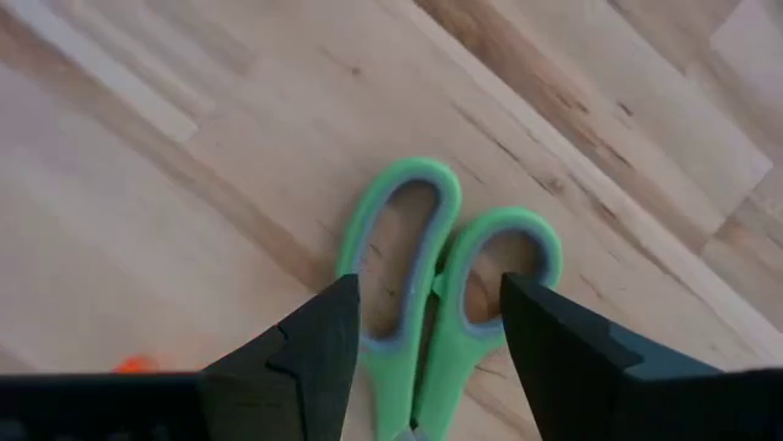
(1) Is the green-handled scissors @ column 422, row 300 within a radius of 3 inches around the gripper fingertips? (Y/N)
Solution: Y
